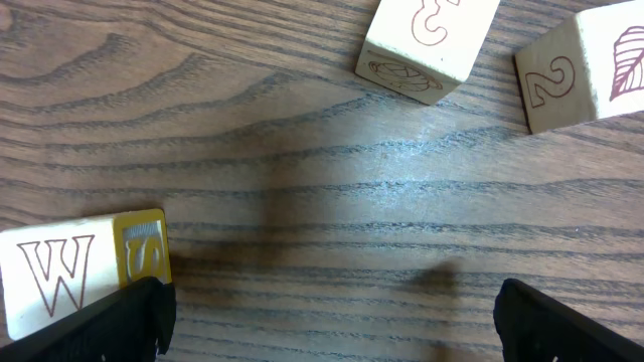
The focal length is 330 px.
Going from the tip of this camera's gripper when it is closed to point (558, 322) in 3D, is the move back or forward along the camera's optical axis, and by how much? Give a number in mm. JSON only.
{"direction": "back", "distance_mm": 26}

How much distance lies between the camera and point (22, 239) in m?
0.087

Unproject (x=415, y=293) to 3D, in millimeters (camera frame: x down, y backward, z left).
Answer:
(40, -118, -33)

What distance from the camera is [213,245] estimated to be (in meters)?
0.117

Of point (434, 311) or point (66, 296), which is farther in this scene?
point (434, 311)

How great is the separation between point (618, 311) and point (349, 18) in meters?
0.145

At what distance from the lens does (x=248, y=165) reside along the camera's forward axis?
118 mm

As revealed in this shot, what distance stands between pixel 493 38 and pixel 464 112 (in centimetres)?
3.0

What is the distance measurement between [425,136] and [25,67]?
14.8 centimetres

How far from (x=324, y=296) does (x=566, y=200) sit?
0.312 feet

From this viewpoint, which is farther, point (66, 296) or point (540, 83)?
point (540, 83)

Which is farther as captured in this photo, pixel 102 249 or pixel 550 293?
pixel 550 293

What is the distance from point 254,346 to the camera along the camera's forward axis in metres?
0.117

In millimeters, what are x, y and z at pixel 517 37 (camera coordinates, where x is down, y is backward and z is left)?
(-53, -120, -72)

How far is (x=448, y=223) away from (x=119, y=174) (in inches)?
4.75

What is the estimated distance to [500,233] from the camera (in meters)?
0.119

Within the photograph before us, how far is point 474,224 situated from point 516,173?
0.081 feet

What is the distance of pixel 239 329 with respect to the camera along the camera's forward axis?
0.117m

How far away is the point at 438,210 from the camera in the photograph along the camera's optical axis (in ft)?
0.389

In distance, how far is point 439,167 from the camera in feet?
0.390

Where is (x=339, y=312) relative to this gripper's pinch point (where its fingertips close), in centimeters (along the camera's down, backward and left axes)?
(1.3, -2.2, -0.7)

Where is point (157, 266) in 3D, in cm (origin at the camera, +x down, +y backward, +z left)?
(2.8, -10.8, 5.5)

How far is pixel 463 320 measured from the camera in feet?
0.386

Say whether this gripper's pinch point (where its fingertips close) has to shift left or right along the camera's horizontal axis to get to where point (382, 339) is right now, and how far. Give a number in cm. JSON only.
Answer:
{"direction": "right", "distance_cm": 2.3}

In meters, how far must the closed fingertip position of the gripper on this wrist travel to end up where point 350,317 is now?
0.029
